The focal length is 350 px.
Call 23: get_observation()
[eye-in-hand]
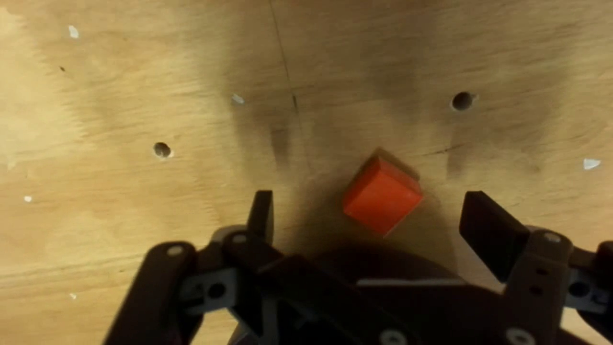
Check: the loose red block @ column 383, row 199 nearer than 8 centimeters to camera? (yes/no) No.
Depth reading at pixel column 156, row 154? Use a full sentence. Looking through the camera, pixel column 156, row 154 is about 19.8 centimeters away.
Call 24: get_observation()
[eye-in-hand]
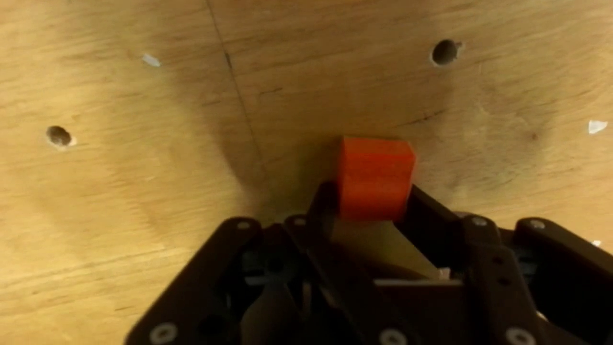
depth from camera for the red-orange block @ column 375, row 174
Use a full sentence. The photo places the red-orange block @ column 375, row 174 at a depth of 13.6 centimeters.
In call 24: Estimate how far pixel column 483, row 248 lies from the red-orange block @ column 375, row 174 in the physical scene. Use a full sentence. A string stretched from the red-orange block @ column 375, row 174 to pixel column 483, row 248 would measure 4.8 centimeters.
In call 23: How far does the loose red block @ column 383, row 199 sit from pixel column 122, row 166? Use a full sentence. A straight line from pixel column 122, row 166 to the loose red block @ column 383, row 199 would be 14.9 centimeters long.
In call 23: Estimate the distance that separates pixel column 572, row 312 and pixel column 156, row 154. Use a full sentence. In the real scene, pixel column 572, row 312 and pixel column 156, row 154 are separated by 28.1 centimeters, point to point.
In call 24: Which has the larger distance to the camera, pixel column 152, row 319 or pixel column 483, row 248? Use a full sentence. Depth comparison of pixel column 152, row 319 and pixel column 483, row 248: the farther is pixel column 483, row 248.
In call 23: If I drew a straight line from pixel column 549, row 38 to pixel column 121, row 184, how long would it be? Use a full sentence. In the real scene, pixel column 549, row 38 and pixel column 121, row 184 are separated by 23.3 centimeters, point to point.
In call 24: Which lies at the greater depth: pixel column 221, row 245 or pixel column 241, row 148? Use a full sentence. Between pixel column 241, row 148 and pixel column 221, row 245, the one that lies farther from the camera is pixel column 241, row 148.
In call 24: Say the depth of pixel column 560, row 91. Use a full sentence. Pixel column 560, row 91 appears at a camera distance of 14.0 centimeters.
